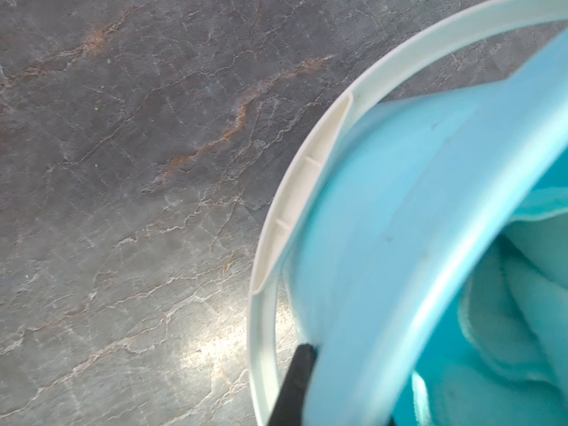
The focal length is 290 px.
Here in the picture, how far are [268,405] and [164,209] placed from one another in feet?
0.518

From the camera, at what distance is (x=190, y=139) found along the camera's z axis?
0.244 meters

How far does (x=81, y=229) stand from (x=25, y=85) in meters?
0.101

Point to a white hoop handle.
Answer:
(295, 190)

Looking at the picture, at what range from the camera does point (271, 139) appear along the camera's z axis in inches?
9.93

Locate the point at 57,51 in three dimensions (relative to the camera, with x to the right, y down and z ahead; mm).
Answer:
(-160, -110, 228)

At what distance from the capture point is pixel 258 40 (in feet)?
0.805

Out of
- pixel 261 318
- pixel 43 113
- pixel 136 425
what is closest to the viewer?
pixel 261 318

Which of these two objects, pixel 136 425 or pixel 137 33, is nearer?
pixel 137 33

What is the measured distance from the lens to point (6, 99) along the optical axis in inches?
8.93

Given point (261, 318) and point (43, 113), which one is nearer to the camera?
point (261, 318)

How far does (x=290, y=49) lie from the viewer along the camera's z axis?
0.249 metres

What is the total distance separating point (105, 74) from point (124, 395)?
22.8cm

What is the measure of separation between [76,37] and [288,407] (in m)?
0.272

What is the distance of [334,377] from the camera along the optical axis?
65 millimetres

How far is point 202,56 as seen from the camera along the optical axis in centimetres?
24.1

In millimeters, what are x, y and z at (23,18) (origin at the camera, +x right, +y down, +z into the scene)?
(-180, -128, 224)

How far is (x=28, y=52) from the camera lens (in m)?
0.226
